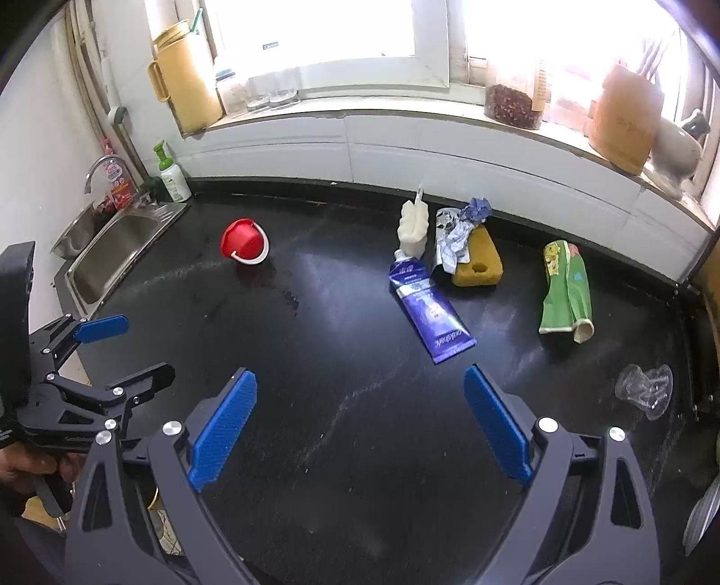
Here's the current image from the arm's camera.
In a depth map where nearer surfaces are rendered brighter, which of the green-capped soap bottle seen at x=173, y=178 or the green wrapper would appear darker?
The green-capped soap bottle
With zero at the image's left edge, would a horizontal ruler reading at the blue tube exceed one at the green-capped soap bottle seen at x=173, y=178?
Yes
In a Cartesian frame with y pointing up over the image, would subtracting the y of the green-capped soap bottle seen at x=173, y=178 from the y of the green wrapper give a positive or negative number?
Negative
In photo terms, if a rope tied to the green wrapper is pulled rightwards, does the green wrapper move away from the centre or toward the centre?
Away from the centre
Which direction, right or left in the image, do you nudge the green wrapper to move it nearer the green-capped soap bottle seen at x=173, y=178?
Left
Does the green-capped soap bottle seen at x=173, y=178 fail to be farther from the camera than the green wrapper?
No
